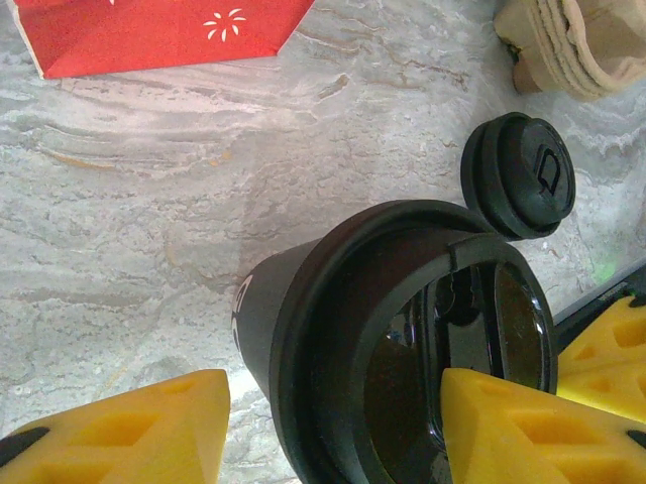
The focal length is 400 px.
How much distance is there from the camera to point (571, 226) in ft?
1.072

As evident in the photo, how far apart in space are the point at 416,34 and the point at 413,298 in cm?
22.8

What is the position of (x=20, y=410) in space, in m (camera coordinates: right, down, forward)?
(-0.120, 0.066, 0.154)

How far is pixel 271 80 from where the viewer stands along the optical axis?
20.9 cm

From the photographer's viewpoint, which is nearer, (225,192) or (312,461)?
(312,461)

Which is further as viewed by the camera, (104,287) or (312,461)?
(104,287)

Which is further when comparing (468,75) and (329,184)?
(468,75)

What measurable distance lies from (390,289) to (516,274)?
1.66 inches

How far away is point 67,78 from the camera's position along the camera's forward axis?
166mm

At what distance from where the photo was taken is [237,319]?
17.7cm

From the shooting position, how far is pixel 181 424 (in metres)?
0.067

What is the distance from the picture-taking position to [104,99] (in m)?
0.172

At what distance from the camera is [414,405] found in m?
0.091

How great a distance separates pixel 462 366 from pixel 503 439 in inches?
1.41

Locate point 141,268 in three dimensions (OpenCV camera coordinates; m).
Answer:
(-0.083, 0.012, 0.176)

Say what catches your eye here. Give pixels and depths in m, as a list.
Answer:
- lidded cup (343, 323): 0.085 m
- coffee cup (404, 333): 0.089 m

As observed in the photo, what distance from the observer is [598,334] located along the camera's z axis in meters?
0.121

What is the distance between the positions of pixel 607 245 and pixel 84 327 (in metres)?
0.400
